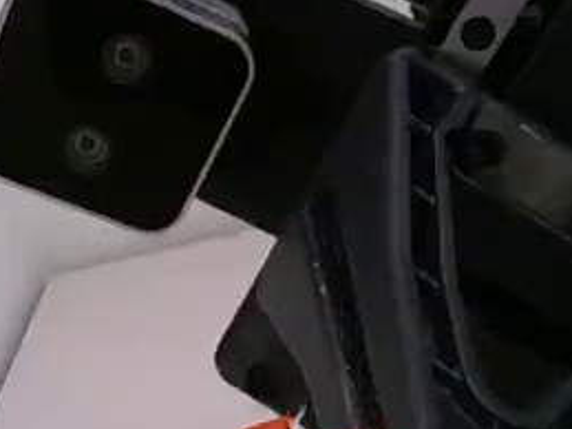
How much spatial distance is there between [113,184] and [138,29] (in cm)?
2.9

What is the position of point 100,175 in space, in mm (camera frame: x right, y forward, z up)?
(-34, 160, 7)

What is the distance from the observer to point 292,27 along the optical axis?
17.2cm

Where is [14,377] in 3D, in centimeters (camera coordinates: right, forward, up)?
(-25.8, 82.5, -15.5)

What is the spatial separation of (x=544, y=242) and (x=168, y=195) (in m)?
0.07

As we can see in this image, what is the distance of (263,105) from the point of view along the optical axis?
0.18m

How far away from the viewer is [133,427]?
0.71 metres

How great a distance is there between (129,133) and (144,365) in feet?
2.17

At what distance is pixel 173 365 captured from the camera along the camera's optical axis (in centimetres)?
78.1

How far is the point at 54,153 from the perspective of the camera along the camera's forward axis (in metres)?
0.16

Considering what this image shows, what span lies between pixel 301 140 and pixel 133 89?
0.04 m

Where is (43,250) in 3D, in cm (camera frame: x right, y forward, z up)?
(-27.4, 98.8, -4.2)

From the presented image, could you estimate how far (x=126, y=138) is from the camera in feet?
0.52

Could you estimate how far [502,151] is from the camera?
13.6 centimetres

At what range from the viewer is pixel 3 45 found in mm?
148

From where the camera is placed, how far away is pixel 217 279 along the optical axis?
910mm
